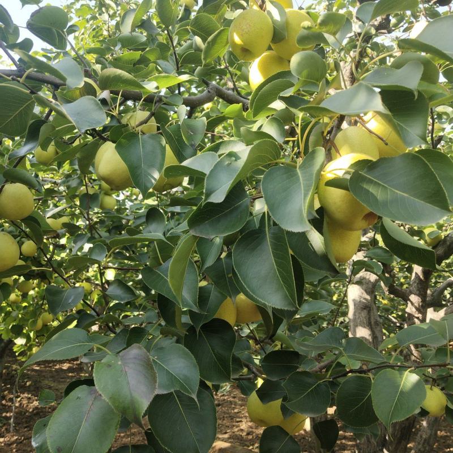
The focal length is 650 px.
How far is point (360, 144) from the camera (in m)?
0.745
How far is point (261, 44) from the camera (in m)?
0.920
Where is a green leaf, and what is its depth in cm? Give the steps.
Pixel: (269, 268)
Edge pixels: (249, 231), (287, 309)
Span in pixels = sqrt((287 - 249)**2 + (309 - 231)**2) = 87 px
True span ~ 9.5 cm
Depth = focal length * true span / span in pixels = 650 * 9.5 / 87 = 71.0 cm
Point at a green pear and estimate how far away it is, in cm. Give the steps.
Pixel: (342, 198)
Edge pixels: (333, 160), (353, 230)
Span in pixels = sqrt((353 - 333)**2 + (230 - 160)**2) = 73 px
True span ~ 7.9 cm
Depth = focal length * true span / span in pixels = 650 * 7.9 / 73 = 70.3 cm
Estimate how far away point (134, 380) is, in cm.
70.5
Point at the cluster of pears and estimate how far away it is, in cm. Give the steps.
Pixel: (343, 201)
Edge pixels: (333, 256), (373, 112)
Span in pixels = sqrt((373 - 333)**2 + (256 - 112)**2) = 149 px
True span ~ 17.2 cm
Depth = focal length * true span / span in pixels = 650 * 17.2 / 149 = 75.0 cm
